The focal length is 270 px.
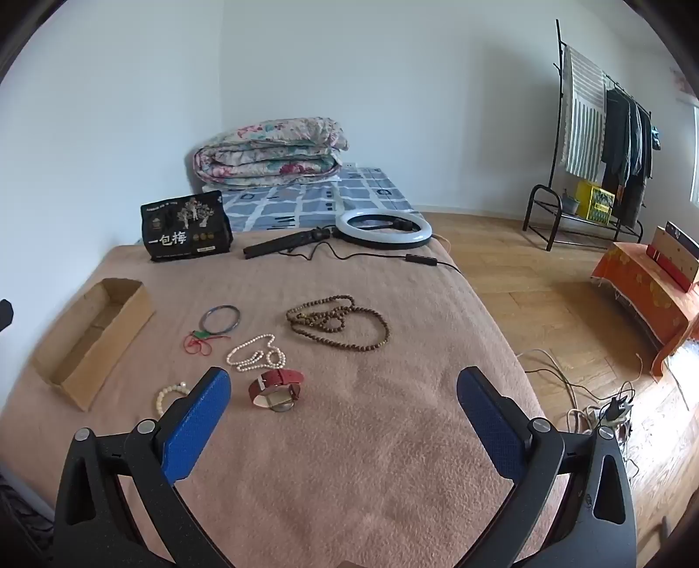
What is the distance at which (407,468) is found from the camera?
0.219m

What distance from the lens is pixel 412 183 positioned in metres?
1.635

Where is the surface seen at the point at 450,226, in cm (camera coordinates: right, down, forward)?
(65.7, -39.4, 154.8)

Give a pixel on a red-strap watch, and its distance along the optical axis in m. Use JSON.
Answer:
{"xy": [276, 388], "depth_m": 0.256}

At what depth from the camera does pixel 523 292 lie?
99.7 centimetres

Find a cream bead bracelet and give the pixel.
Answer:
(168,396)

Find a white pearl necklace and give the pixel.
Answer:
(256,353)

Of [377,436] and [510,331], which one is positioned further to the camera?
[510,331]

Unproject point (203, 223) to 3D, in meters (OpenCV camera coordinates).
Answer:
(-0.327, -0.155, 0.550)

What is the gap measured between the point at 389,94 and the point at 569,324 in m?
1.556

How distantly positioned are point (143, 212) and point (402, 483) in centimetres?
73.0

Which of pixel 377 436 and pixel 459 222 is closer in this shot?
pixel 377 436

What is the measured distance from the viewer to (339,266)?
0.535 meters

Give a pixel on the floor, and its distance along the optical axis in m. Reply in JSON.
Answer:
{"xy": [542, 320], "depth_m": 0.846}

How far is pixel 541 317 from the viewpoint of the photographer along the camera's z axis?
0.863m

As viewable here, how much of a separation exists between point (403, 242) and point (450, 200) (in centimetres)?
138.3

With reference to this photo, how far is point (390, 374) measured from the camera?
32.0 cm

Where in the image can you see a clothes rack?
(603,144)

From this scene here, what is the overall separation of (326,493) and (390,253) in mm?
482

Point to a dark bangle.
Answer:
(221, 318)

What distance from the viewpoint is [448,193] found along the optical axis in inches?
66.00

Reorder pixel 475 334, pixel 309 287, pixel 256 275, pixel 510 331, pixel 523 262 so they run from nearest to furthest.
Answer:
pixel 475 334, pixel 309 287, pixel 256 275, pixel 510 331, pixel 523 262

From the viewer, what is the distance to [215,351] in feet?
1.133
